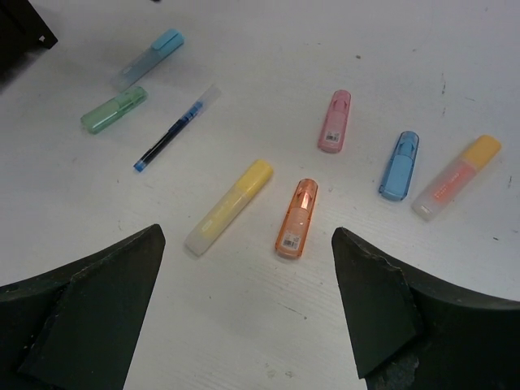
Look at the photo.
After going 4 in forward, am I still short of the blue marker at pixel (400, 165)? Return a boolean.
true

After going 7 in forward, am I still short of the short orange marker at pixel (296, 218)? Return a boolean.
false

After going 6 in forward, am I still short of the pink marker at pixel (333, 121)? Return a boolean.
true

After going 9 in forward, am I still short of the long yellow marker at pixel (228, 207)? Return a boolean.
false

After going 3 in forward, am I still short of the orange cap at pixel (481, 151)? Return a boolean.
true

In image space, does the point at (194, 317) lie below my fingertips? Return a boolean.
true

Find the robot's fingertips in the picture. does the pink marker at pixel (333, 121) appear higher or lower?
higher

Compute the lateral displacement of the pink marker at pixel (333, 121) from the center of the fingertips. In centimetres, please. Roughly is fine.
9 cm right

